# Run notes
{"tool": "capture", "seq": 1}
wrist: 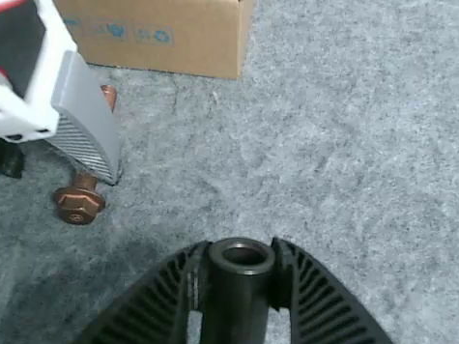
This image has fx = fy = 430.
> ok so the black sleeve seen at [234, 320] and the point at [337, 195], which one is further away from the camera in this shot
the point at [337, 195]
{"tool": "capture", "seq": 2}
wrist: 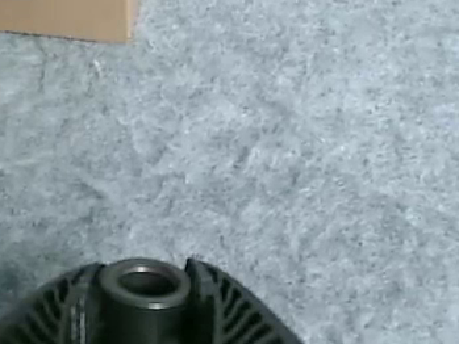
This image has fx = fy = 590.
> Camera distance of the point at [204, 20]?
24.2cm
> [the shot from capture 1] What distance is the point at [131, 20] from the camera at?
21.0cm
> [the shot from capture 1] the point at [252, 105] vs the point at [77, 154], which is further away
the point at [252, 105]
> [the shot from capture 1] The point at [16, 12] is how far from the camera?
13.3cm
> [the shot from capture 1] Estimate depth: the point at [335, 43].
24.8cm
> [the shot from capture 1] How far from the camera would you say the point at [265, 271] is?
11.6cm
